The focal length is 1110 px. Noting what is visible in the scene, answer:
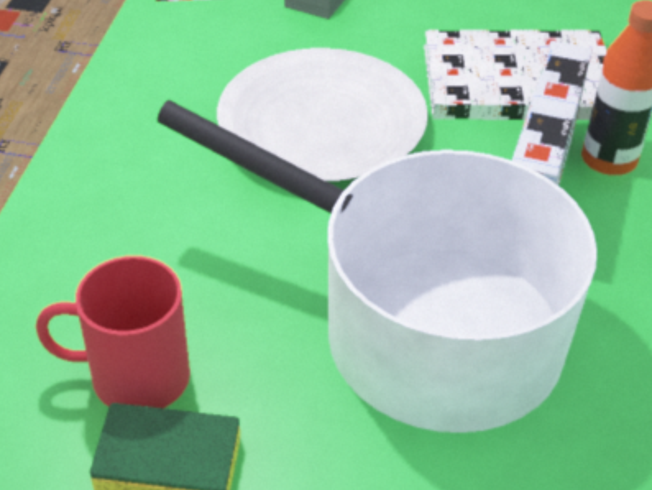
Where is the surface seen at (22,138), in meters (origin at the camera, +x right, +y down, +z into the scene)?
(-0.603, -0.210, 2.187)

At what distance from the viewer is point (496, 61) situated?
116.5 cm

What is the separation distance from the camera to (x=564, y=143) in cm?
95.1

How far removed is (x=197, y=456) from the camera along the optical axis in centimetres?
80.9

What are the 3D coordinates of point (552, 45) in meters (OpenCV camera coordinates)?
(0.210, -0.185, 1.050)

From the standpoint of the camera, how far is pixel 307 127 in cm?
110.9

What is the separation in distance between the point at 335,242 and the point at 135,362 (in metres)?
0.185

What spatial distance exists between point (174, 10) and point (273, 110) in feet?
0.715

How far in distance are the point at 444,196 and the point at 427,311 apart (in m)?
0.098

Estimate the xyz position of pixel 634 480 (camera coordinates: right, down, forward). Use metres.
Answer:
(0.228, 0.174, 0.834)

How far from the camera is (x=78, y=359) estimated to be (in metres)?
0.870

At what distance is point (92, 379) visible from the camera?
86.4cm

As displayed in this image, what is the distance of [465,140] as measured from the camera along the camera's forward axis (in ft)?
3.626

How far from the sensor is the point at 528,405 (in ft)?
2.836

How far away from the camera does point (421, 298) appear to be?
95.2 cm
